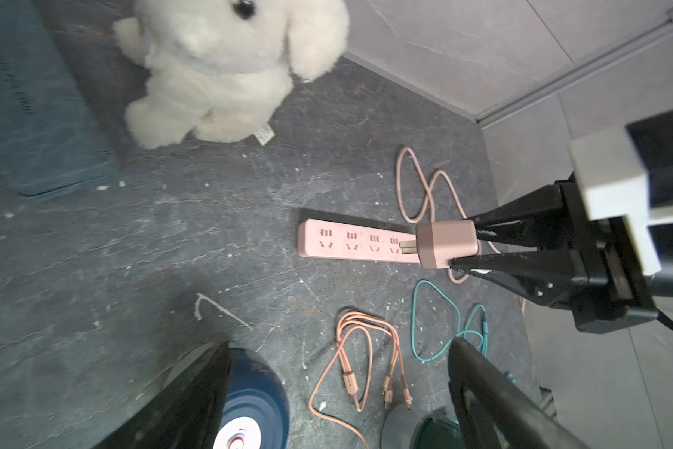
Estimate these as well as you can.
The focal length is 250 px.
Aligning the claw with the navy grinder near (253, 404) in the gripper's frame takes 5.6 cm to the left and 9.0 cm down.
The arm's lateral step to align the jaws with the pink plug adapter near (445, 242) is 8.4 cm to the right.
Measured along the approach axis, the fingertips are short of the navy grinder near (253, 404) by 3.2 cm.
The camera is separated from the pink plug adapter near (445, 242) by 19.8 cm.
